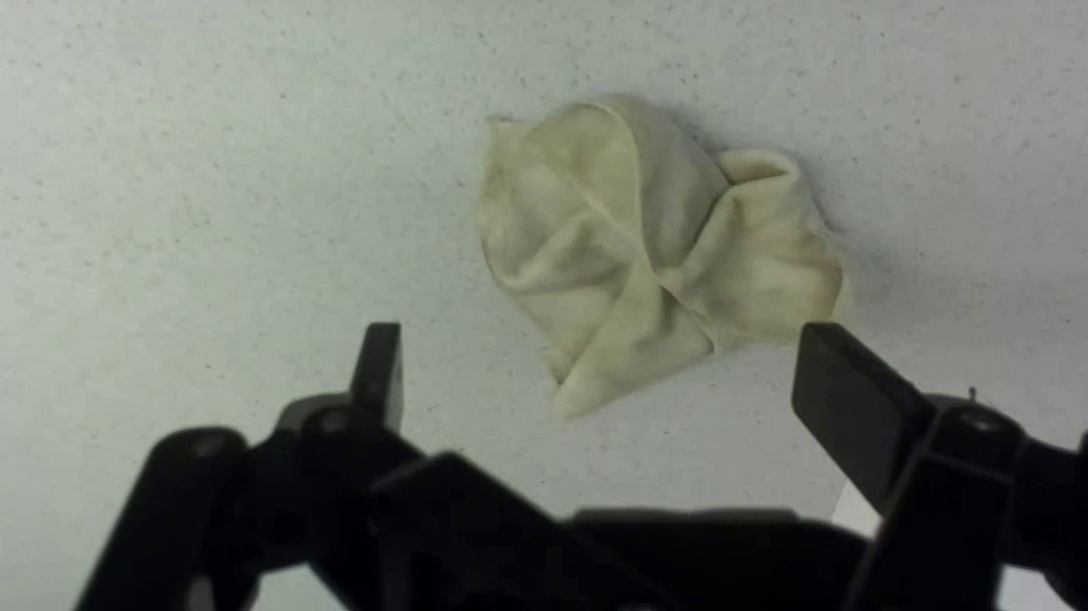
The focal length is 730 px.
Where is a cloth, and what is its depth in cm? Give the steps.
Location: (665, 258)
Endpoints: (496, 280), (804, 177)
Apparent size = sqrt((804 - 496)^2 + (280 - 177)^2) = 325 px
Physical size ≈ 15.4 cm
Distance from the camera = focal length * physical size / apparent size = 730 * 15.4 / 325 = 34.6 cm
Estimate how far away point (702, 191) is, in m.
0.340
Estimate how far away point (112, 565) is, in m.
0.086
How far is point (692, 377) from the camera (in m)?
0.420
